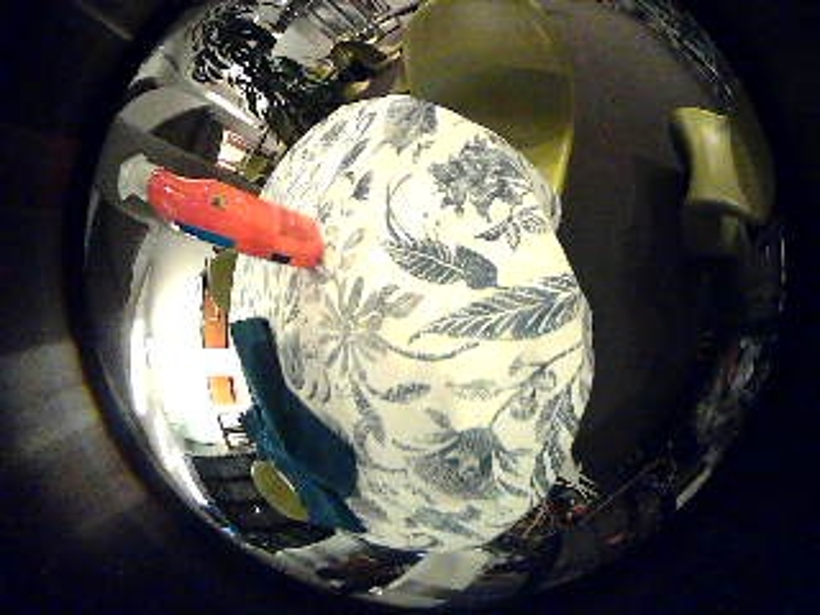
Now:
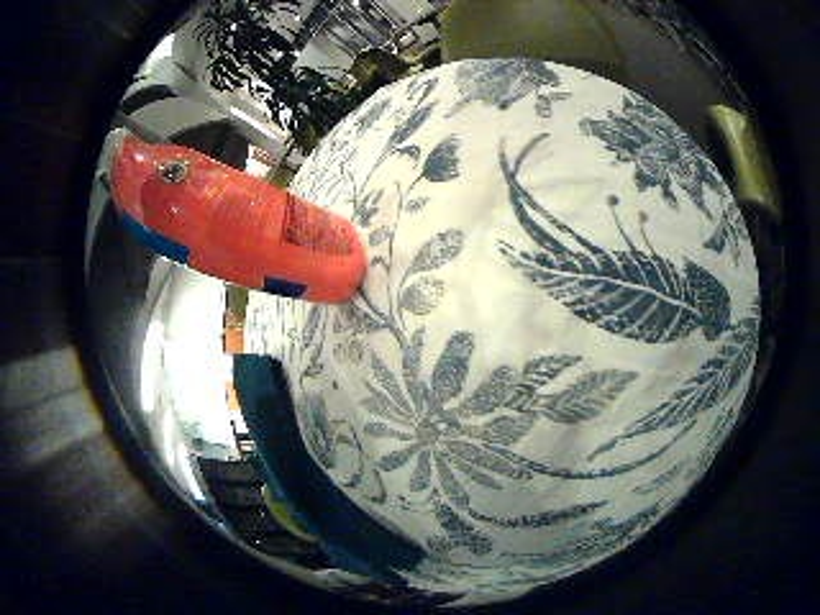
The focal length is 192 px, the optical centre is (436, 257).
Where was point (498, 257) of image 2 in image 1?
[375, 242]
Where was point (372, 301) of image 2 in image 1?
[326, 266]
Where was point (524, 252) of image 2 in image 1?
[384, 240]
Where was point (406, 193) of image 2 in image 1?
[344, 205]
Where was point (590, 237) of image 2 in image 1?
[411, 233]
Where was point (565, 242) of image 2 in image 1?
[400, 235]
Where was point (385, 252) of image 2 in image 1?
[333, 239]
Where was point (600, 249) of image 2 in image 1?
[414, 239]
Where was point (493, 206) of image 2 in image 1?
[378, 217]
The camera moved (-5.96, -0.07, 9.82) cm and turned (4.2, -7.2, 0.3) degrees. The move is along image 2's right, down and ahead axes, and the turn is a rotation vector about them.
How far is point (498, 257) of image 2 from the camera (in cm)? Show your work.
Match in image 1: (375, 242)
Lens distortion: small
Corrected for the turn = (375, 242) rotated by (-4.2, 7.2, -0.3) degrees = (401, 257)
Shift in x = 401 − 498 = -97 px
Pixels from centre = 401 − 436 = -35 px
Depth = (focal length × move right − pixels from centre × move ahead) ÷ shift = (192 × (-5.96) − (-35) × 9.82) ÷ (-97) = (-1144.32 − (-343.7)) ÷ (-97) = -800.62 ÷ (-97) = 8.3 cm
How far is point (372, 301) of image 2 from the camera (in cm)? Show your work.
Match in image 1: (326, 266)
Lens distortion: too large to triangulate
Estimated depth ≈ 11.3 cm
